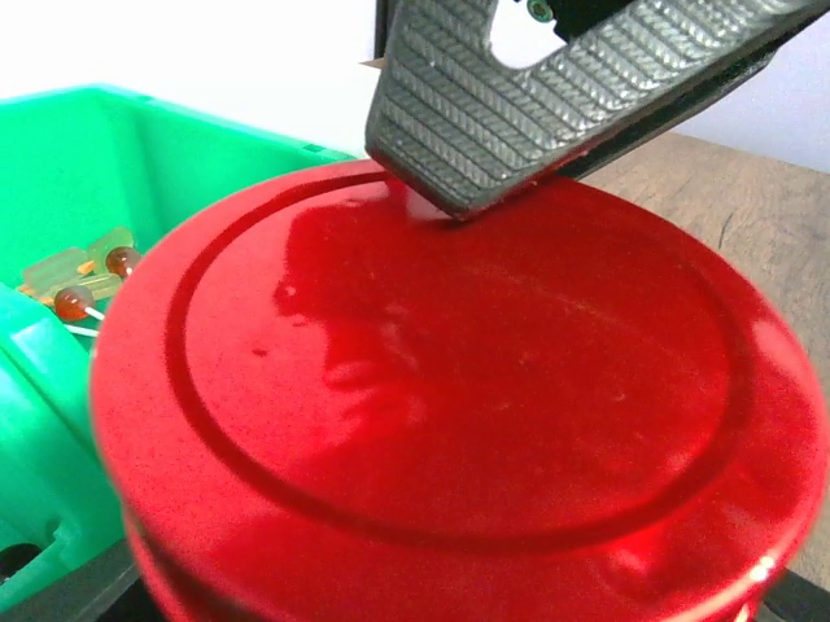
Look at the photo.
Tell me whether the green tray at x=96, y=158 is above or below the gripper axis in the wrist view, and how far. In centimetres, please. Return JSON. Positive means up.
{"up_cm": 4.0}
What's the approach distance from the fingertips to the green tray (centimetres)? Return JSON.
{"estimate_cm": 16.5}
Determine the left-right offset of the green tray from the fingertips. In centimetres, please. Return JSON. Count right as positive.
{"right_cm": -14.8}
